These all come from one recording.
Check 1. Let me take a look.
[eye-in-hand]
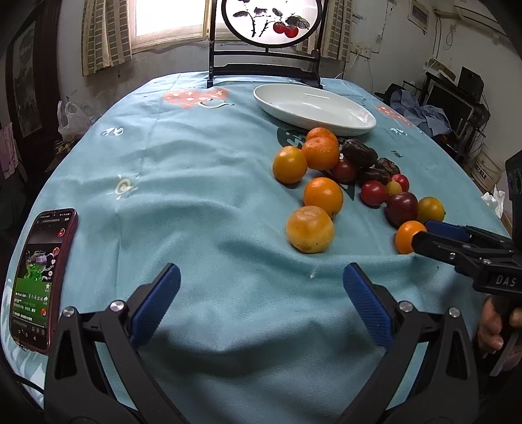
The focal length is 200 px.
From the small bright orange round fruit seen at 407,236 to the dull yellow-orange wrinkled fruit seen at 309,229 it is 102 mm.
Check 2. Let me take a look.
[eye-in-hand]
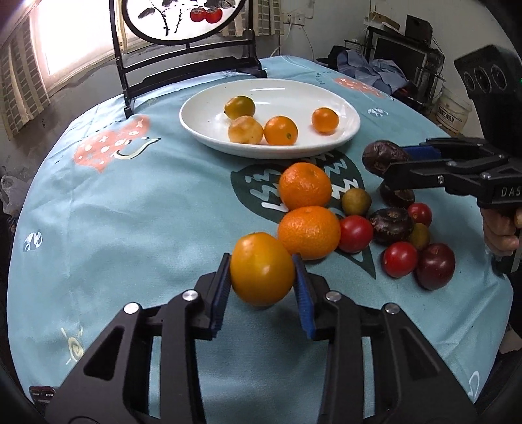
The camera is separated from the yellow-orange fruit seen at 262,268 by 95 mm.
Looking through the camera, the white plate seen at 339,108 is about 278 mm away.
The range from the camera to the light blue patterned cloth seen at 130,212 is 169 mm.
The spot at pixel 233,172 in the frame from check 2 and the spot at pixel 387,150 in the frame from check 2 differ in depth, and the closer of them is the spot at pixel 387,150 in the frame from check 2.
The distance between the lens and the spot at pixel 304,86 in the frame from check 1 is 438 mm.
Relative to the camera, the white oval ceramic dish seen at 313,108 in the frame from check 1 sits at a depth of 395 mm.
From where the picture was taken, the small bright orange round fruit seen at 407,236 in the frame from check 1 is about 149 mm away.
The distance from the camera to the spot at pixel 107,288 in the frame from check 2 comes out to 121 mm.
